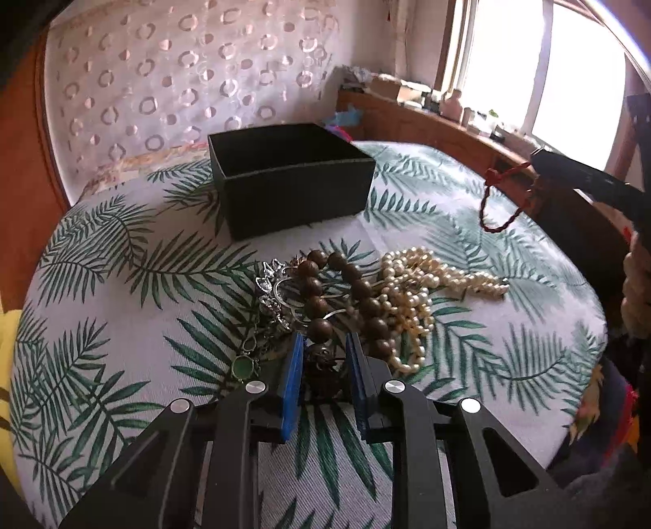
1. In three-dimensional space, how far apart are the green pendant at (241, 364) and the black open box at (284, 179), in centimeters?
12.5
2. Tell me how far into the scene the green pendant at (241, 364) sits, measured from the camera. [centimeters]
12.5
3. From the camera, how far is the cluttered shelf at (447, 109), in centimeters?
124.9
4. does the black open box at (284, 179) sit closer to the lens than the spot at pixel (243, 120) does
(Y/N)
Y.
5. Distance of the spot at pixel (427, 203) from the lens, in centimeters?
26.6
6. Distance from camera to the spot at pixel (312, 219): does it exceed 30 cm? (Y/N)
N.
